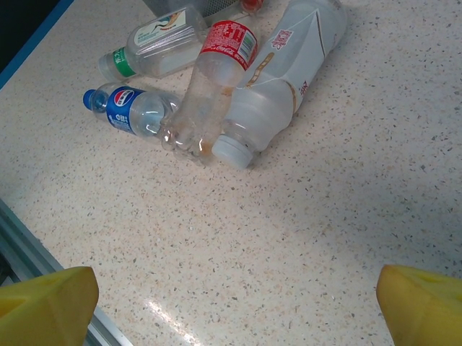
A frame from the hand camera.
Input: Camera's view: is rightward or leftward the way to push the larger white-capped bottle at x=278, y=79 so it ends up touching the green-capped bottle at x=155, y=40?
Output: Leftward
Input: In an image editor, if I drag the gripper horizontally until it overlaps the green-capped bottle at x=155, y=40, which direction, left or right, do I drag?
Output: Left
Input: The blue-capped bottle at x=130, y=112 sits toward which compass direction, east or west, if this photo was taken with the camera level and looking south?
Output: East
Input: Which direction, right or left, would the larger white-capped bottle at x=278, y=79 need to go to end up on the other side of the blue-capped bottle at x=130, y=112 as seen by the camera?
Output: Left
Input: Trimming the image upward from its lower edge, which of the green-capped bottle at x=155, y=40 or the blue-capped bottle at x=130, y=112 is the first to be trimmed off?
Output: The blue-capped bottle
